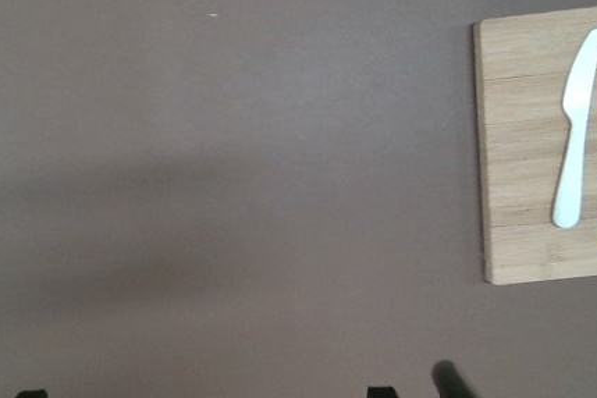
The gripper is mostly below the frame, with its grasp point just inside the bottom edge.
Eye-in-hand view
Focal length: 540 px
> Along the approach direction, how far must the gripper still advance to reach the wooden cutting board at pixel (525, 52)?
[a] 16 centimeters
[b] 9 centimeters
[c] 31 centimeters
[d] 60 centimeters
c
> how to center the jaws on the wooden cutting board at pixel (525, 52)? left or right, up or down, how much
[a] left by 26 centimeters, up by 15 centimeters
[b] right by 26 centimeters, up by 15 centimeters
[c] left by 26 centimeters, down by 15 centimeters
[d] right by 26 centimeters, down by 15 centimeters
b
